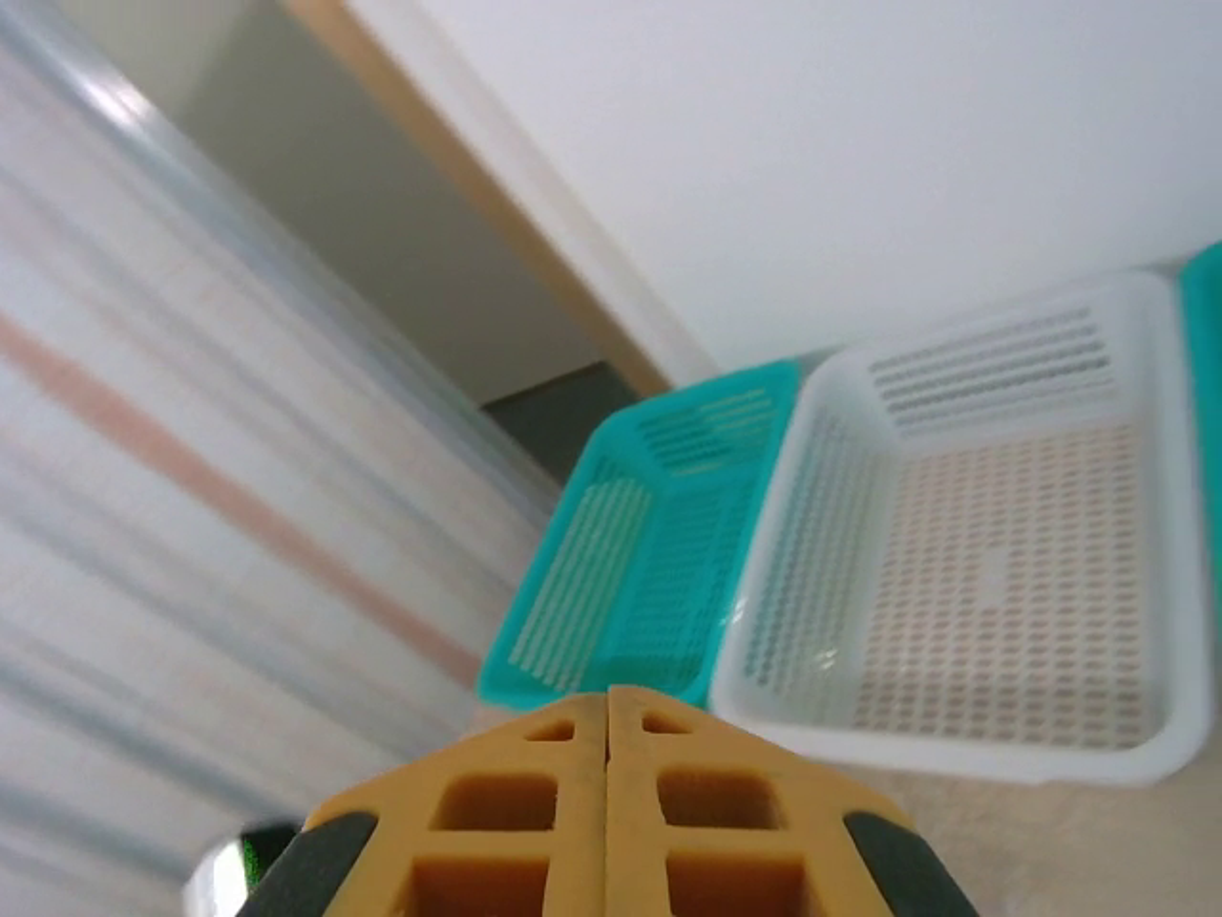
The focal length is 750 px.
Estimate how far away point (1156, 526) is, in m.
0.479
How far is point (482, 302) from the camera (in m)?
3.080
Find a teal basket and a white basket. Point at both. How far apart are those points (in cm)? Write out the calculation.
Teal basket: pixel (625, 593), depth ≈ 78.3 cm
White basket: pixel (974, 600), depth ≈ 52.6 cm
Difference across the image ≈ 24.3 cm
Depth difference = 78.3 − 52.6 = 25.7 cm
Distance = √(difference across the image² + depth difference²) = √(24.3² + 25.7²) = 35.4 cm
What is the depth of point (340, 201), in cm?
288.5
